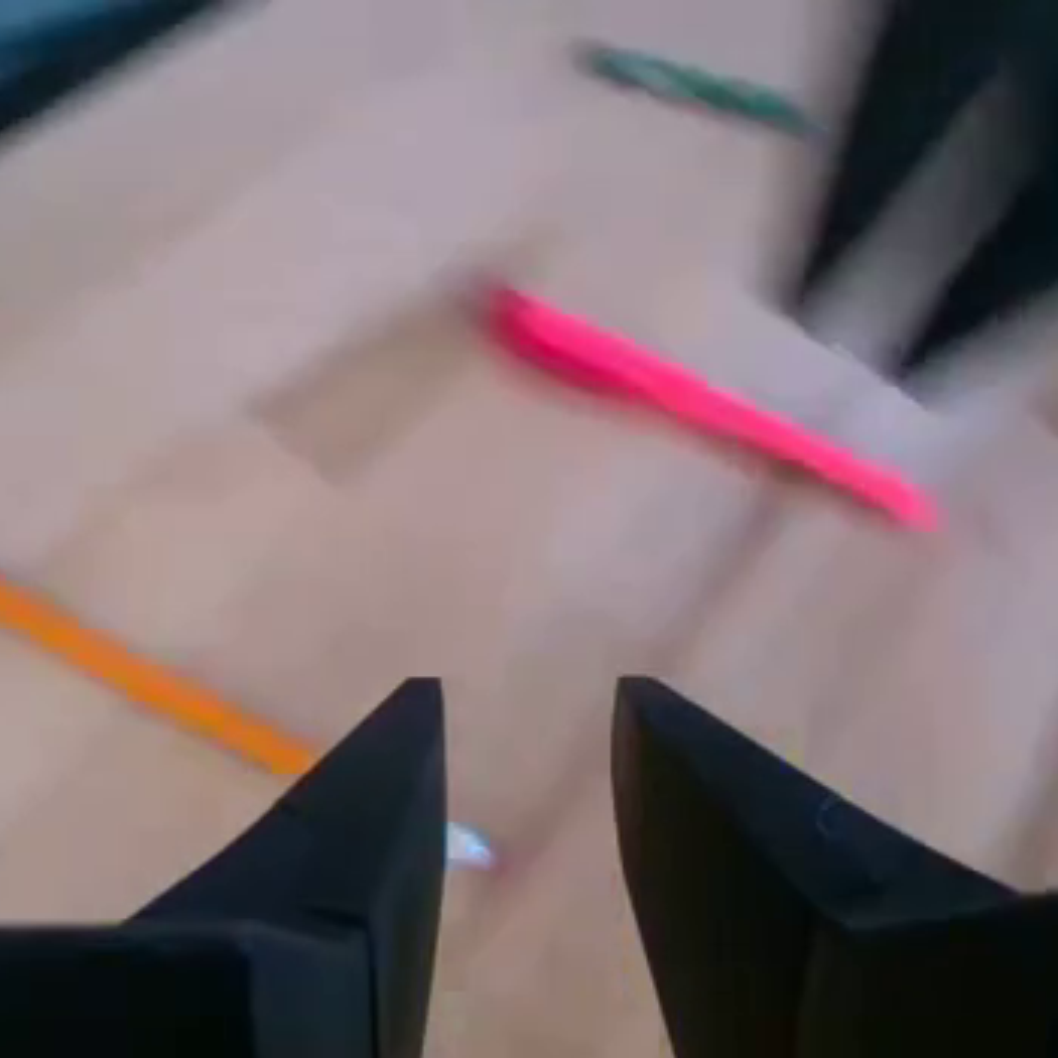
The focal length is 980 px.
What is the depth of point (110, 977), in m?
0.04
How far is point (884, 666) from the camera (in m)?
0.25
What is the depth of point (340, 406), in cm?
25.2
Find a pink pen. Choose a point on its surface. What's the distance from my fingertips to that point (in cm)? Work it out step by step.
Where the fingertips would meet: at (531, 714), depth ~ 10.9 cm
Pink pen: at (575, 349), depth ~ 26.3 cm
Ahead = object depth - fingertip depth = 26.3 - 10.9 = 15.4 cm
Right of the fingertips ~ 2.7 cm
Down from the fingertips ~ -7.2 cm
Total distance = sqrt(ahead**2 + right**2 + down**2) = sqrt(15.4**2 + 2.7**2 + (-7.2)**2) = 17.2 cm
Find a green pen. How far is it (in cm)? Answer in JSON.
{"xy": [636, 71], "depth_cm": 32.3}
